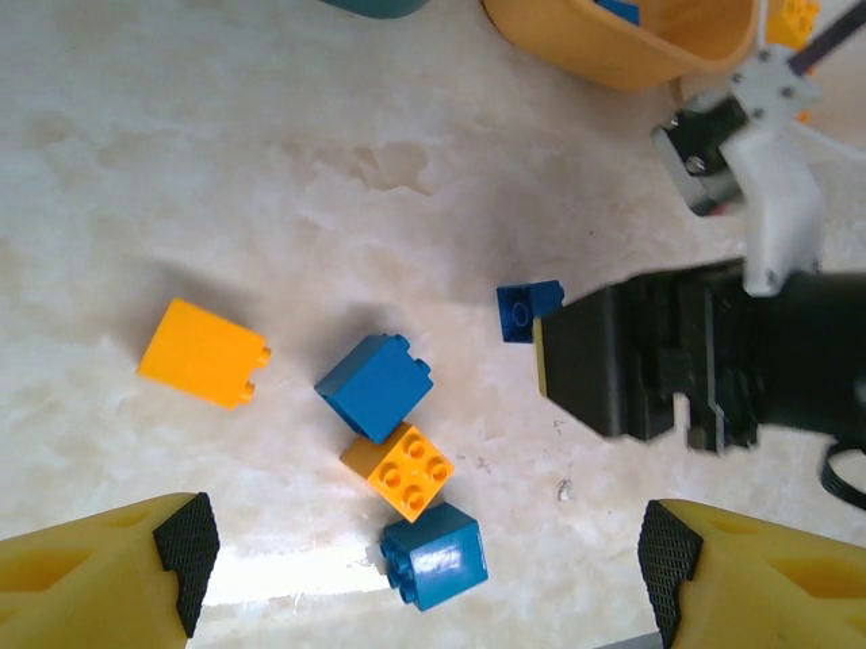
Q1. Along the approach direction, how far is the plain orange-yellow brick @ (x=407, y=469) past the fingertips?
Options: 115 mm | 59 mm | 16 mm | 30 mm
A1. 115 mm

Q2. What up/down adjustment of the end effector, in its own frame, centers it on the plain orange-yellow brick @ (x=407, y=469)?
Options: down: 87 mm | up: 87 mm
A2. down: 87 mm

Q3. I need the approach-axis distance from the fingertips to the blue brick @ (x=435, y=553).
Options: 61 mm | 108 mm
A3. 108 mm

